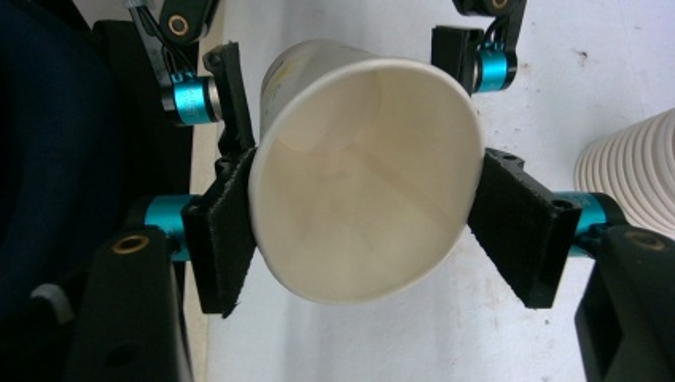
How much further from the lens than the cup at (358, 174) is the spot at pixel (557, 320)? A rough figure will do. 7 centimeters.
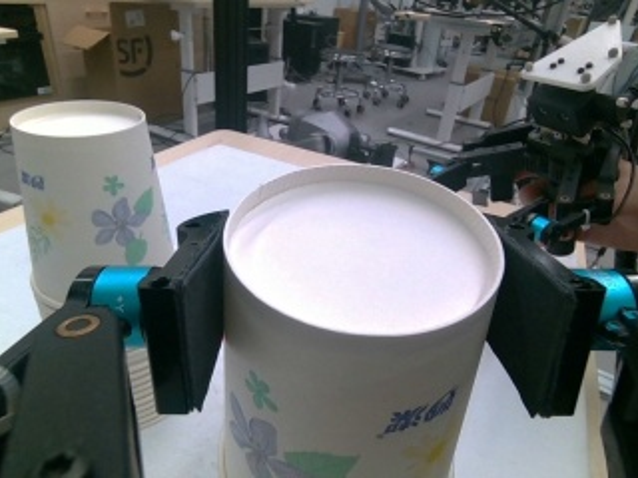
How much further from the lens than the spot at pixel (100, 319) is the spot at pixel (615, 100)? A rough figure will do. 21 centimeters.
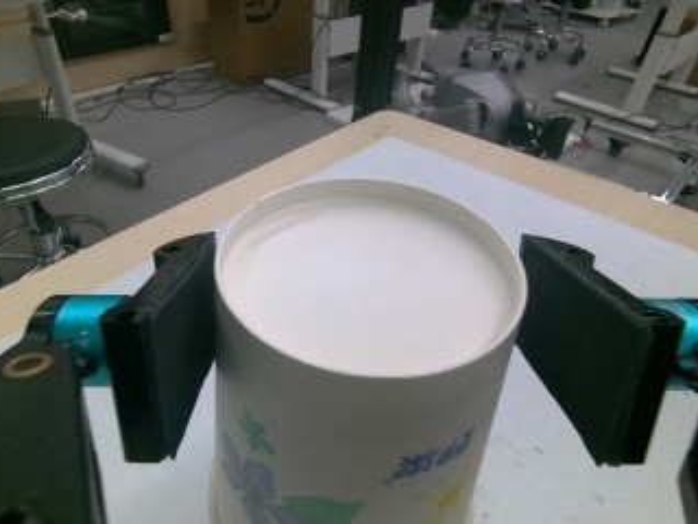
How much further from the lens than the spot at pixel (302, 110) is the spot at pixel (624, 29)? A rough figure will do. 177 centimeters.
